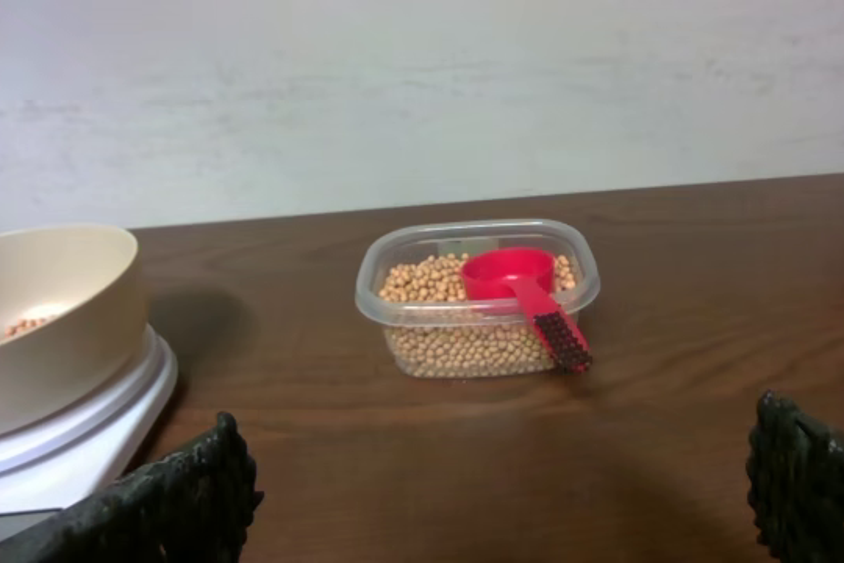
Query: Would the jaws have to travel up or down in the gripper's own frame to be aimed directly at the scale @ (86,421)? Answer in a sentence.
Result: In the gripper frame, pointing straight at the scale @ (86,421) requires the gripper to move down.
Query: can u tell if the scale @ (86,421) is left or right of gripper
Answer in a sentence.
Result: Relative to the gripper, the scale @ (86,421) is on the left.
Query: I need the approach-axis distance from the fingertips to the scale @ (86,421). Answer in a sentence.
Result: For the fingertips to be even with the scale @ (86,421), the arm must advance 156 mm.
